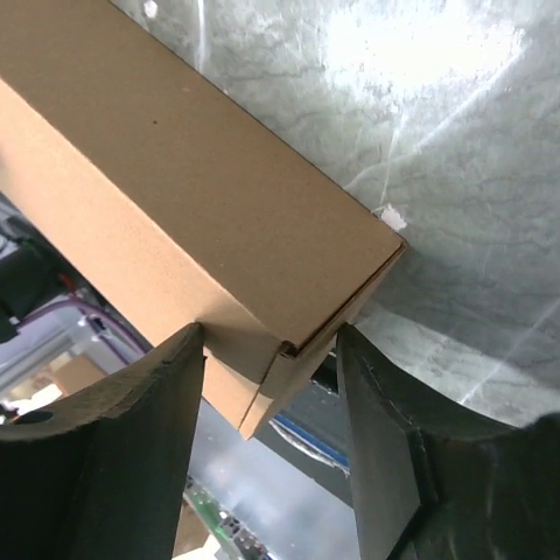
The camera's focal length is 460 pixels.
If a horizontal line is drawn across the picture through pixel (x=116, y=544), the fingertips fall above it.
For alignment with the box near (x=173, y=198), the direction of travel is left.
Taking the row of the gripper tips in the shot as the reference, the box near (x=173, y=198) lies above it.
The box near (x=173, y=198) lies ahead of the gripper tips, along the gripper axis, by 1.5 centimetres.
